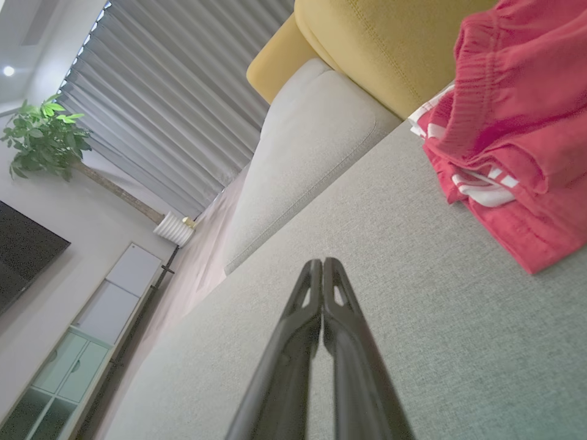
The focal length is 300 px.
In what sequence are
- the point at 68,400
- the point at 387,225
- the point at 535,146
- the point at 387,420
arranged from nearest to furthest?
the point at 387,420, the point at 535,146, the point at 387,225, the point at 68,400

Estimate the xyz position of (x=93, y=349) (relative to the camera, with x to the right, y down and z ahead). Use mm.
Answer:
(-1439, 938, 2191)

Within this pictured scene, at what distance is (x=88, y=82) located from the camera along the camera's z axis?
3.650 metres

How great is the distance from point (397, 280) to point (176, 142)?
4.182 metres

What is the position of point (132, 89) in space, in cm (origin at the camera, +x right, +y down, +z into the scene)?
(-182.9, -148.4, 367.8)

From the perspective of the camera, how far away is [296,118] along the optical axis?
1.079 meters

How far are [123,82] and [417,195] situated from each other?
13.849 ft

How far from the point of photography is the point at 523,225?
167mm

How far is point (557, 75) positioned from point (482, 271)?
111 mm

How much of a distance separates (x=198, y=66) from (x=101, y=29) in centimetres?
102.1

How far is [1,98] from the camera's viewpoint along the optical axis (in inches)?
132.03

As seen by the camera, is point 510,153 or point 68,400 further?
point 68,400

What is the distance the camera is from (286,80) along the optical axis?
2763 mm

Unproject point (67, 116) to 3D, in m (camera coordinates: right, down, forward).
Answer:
(-2.283, -1.045, 3.264)

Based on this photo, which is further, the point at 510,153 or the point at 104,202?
the point at 104,202

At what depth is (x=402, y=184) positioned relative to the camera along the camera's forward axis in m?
0.301

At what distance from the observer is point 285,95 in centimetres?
208.6

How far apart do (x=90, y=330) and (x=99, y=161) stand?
2.430 m

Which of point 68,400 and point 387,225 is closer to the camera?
point 387,225

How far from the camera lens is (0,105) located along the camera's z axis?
133.81 inches

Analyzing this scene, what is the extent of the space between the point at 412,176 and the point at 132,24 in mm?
4092

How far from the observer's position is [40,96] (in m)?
3.696

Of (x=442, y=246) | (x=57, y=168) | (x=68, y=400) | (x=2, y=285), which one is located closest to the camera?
(x=442, y=246)
